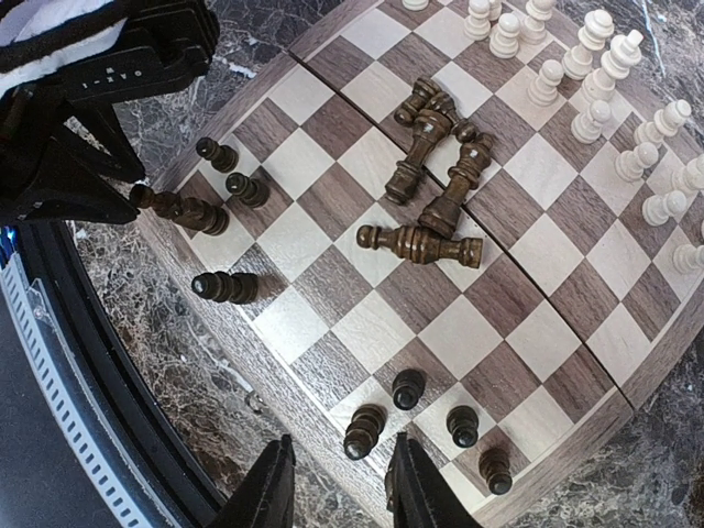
[request] Is the surface at <626, 294> further away from the camera than the surface at <410, 15>?
A: Yes B: No
[reply] B
[request] Tell me the distance from the viewpoint to the surface at <143, 227>.
A: 0.217 m B: 0.126 m
[reply] A
[request] In terms of distance to the camera, which is greater: the surface at <594, 431> or the surface at <413, 507>?
A: the surface at <413, 507> B: the surface at <594, 431>
[reply] B
[request] Can you tell how far the surface at <666, 237> is from the camera?
A: 0.149 m B: 0.046 m C: 0.101 m D: 0.068 m
[reply] A
[request] What depth would a depth sensor at the camera report for the surface at <515, 114>?
A: 0.172 m B: 0.079 m C: 0.819 m D: 0.376 m
[reply] A
